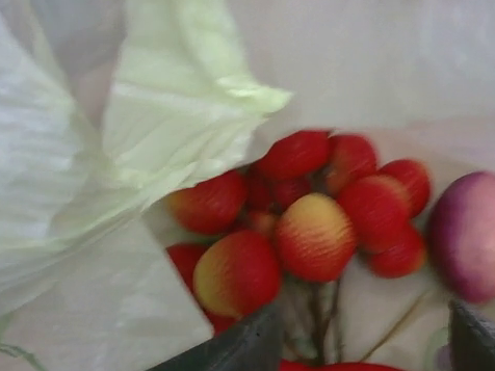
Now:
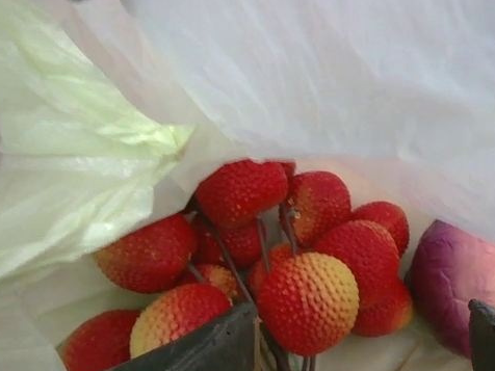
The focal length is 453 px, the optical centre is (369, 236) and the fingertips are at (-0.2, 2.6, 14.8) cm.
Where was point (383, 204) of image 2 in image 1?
[407, 162]
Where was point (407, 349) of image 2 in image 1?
[424, 289]
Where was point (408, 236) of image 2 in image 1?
[429, 191]
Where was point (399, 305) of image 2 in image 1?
[411, 252]
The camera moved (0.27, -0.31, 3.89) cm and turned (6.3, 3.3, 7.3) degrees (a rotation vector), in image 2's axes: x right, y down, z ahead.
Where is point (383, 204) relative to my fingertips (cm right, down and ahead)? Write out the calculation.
Same point in image 1: (407, 162)
Lens distortion: small
Corrected for the turn = (407, 162) rotated by (-6.3, -3.3, -7.3) degrees = (374, 210)
Disparity in x = 374 - 383 = -9 px, too small to triangulate
Estimated depth ~ 23.0 cm
Right of the camera = (x - centre x) * depth / focal length = (383 - 369) * 23.0 / 453 = 0.7 cm
Down from the camera = (y - centre y) * depth / focal length = (204 - 236) * 23.0 / 453 = -1.6 cm
Offset = (right, down, depth) - fingertips = (0.7, -1.6, 23.0) - (-0.2, 2.6, 14.8) = (0.9, -4.2, 8.2) cm
Between the fingers? no
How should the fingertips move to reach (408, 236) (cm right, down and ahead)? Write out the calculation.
Same point in image 1: (429, 191)
Lens distortion: small
Corrected for the turn = (429, 191) rotated by (-6.3, -3.3, -7.3) degrees = (399, 235)
Disparity in x = 399 - 408 = -9 px, too small to triangulate
Estimated depth ~ 24.0 cm
Right of the camera = (x - centre x) * depth / focal length = (408 - 369) * 24.0 / 453 = 2.1 cm
Down from the camera = (y - centre y) * depth / focal length = (236 - 236) * 24.0 / 453 = 0.0 cm
Offset = (right, down, depth) - fingertips = (2.1, 0.0, 24.0) - (-0.2, 2.6, 14.8) = (2.3, -2.6, 9.2) cm
Between the fingers? no
